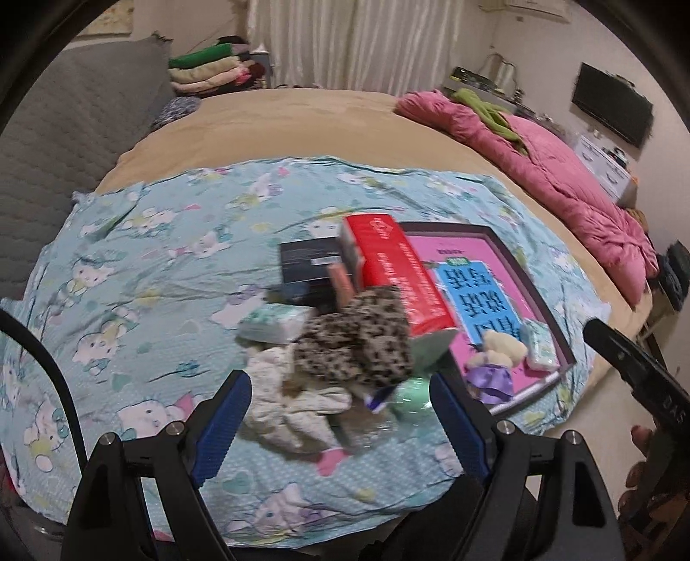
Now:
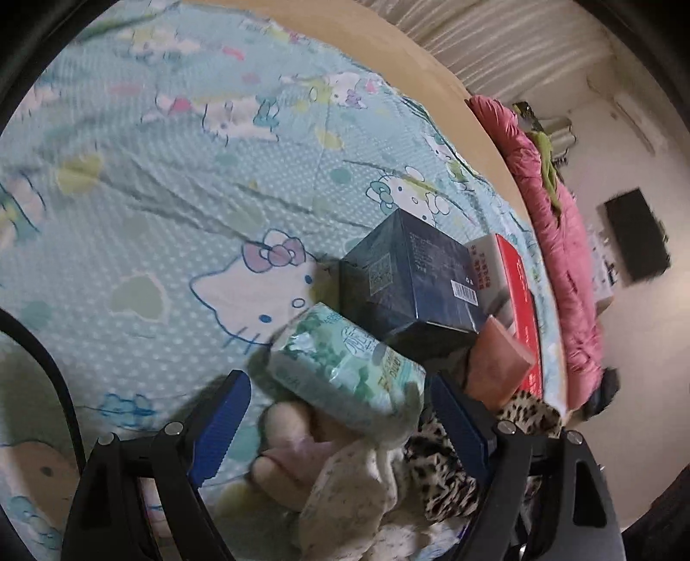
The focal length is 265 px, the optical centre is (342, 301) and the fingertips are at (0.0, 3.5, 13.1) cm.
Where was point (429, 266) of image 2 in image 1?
[293, 260]
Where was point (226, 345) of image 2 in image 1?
[225, 334]
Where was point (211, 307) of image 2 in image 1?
[218, 323]
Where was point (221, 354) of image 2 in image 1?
[224, 336]
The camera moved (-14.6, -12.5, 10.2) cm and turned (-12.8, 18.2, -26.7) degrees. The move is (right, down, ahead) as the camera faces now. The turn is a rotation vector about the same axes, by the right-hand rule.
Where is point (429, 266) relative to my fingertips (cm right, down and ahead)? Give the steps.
In image 1: (293, 260)
Lens distortion: small
With the camera's turn undone = (293, 260) rotated by (12.8, -18.2, 26.7) degrees = (238, 146)
Shift in x = 238 - 429 = -191 px
Pixels from centre = 238 - 342 = -104 px
Depth = (focal length * move right - pixels from centre * move ahead) / shift = (265 * (-14.6) - (-104) * 10.2) / (-191) = (-3869 - (-1060.8)) / (-191) = -2808.2 / (-191) = 14.7 cm
Right of the camera ≈ 5.0 cm
Down from the camera ≈ -2.0 cm
Offset = (right, down, depth) - fingertips = (5.0, -2.0, 14.7) - (0.0, 3.5, 13.1) = (5.0, -5.5, 1.6) cm
Between the fingers? no
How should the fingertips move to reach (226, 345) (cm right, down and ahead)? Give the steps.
In image 1: (225, 334)
Lens distortion: small
With the camera's turn undone = (225, 334) rotated by (12.8, -18.2, 26.7) degrees = (114, 183)
Shift in y = 183 - 345 = -162 px
Pixels from centre = 183 - 301 = -118 px
Depth = (focal length * move down - pixels from centre * move ahead) / shift = (265 * (-12.5) - (-118) * 10.2) / (-162) = (-3312.5 - (-1203.6)) / (-162) = -2108.9 / (-162) = 13.0 cm
Right of the camera ≈ -6.2 cm
Down from the camera ≈ 2.3 cm
Offset = (right, down, depth) - fingertips = (-6.2, 2.3, 13.0) - (0.0, 3.5, 13.1) = (-6.2, -1.2, -0.1) cm
Between the fingers? no
